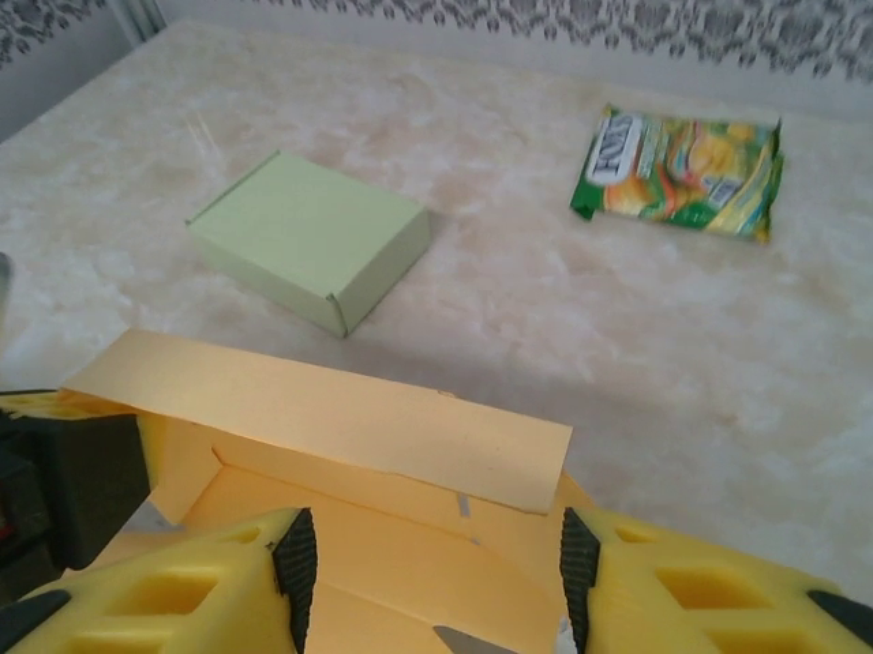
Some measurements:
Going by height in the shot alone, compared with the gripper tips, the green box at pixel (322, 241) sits higher.
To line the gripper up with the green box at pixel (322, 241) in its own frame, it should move 7.9 centimetres to the left and 3.3 centimetres down.
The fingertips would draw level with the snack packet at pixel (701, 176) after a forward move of 34.4 centimetres.
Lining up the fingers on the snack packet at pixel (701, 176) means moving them 20.1 centimetres to the right and 0.4 centimetres up.
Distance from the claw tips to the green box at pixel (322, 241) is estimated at 30.7 centimetres.
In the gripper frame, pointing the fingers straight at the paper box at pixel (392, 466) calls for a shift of 1.4 centimetres to the left and 3.8 centimetres down.
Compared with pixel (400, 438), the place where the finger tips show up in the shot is lower.
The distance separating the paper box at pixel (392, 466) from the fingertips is 7.6 centimetres.
